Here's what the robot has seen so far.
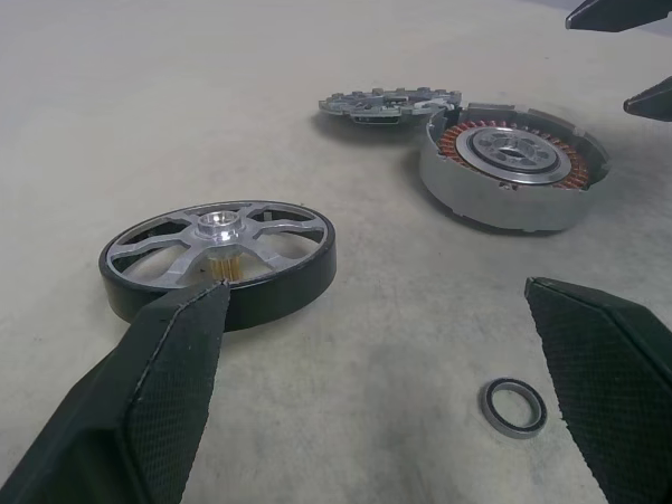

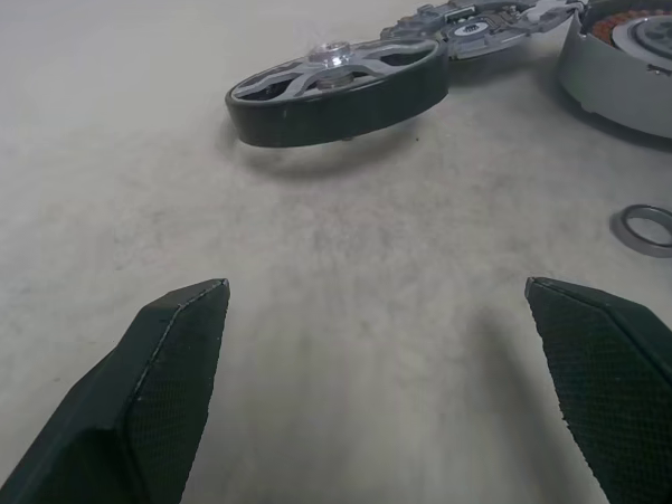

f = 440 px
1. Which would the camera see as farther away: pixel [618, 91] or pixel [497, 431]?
pixel [618, 91]
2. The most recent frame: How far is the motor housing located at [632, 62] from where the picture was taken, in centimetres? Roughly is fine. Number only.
14
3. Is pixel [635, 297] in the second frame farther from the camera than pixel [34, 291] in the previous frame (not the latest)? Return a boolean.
false
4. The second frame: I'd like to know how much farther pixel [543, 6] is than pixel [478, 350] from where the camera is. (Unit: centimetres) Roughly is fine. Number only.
8
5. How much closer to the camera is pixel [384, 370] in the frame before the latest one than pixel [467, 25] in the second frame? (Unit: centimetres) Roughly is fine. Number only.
5
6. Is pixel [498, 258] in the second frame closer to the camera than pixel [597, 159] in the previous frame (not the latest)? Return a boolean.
true
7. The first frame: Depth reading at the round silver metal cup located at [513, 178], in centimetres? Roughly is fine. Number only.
19
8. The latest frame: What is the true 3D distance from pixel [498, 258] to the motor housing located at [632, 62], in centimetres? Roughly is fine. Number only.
9
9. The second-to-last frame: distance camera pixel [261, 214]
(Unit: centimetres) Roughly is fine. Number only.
16
